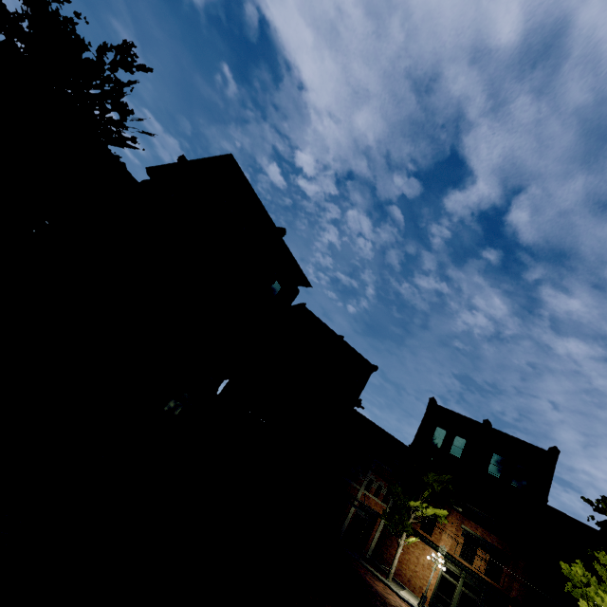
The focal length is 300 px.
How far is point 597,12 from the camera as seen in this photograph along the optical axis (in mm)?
77750

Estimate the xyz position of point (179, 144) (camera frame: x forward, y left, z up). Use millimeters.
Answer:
(77250, 31504, 40436)

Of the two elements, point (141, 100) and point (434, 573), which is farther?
point (141, 100)

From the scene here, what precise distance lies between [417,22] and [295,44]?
33.2 meters

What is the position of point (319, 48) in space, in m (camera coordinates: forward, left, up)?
(79.44, -4.10, 66.65)

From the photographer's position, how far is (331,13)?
250 ft

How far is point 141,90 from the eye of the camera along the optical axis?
69.4 metres

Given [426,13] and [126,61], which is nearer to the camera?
[126,61]

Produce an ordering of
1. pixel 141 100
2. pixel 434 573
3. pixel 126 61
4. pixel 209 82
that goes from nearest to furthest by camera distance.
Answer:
pixel 126 61 < pixel 434 573 < pixel 141 100 < pixel 209 82

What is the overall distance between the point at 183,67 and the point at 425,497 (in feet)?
305

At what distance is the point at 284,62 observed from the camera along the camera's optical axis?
3095 inches

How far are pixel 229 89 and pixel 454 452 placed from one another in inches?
3551

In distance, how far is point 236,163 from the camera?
17.5 meters

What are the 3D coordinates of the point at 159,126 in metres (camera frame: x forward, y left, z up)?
(73.62, 34.86, 42.91)

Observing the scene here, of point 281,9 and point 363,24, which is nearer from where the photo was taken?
point 281,9

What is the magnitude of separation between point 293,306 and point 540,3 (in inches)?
4351

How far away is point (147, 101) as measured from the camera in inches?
2778

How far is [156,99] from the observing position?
71375 mm

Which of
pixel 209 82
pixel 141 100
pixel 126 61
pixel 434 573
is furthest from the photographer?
pixel 209 82

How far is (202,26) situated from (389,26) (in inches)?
1879

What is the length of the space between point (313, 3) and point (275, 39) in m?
12.1

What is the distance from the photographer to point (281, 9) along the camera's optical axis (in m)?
72.9

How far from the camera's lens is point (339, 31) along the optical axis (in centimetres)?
7856
